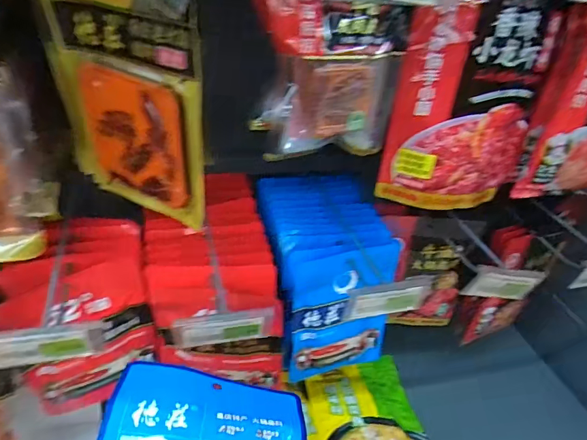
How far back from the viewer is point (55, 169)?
0.56 meters

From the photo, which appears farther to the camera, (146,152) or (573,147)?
(573,147)

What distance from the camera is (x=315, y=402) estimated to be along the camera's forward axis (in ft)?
2.35

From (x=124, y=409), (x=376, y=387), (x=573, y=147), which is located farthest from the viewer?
(x=376, y=387)

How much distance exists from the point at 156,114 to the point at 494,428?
98.0 cm

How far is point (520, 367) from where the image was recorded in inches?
35.88

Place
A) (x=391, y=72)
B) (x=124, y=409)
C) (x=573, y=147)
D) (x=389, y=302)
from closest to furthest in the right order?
(x=124, y=409) < (x=391, y=72) < (x=389, y=302) < (x=573, y=147)

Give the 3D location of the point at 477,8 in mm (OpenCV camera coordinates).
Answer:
(191, -218, 475)

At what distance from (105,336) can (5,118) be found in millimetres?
282

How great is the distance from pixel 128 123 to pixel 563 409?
92.7cm

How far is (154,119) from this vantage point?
39.2 cm

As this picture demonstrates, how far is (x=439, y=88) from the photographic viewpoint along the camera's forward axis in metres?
0.50

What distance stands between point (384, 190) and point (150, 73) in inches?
12.08

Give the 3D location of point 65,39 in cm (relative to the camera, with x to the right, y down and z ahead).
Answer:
(-20.2, -15.9, 40.9)

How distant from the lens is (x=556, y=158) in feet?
1.80

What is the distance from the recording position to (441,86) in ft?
1.64

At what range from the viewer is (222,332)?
437mm

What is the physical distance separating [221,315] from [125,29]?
10.46 inches

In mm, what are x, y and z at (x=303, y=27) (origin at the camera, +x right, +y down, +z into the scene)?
(8, -157, 377)

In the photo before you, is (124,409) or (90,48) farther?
(90,48)

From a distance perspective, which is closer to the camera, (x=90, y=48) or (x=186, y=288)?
(x=90, y=48)

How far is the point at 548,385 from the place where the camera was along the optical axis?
2.814 feet

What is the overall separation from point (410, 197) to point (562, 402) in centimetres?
61.0
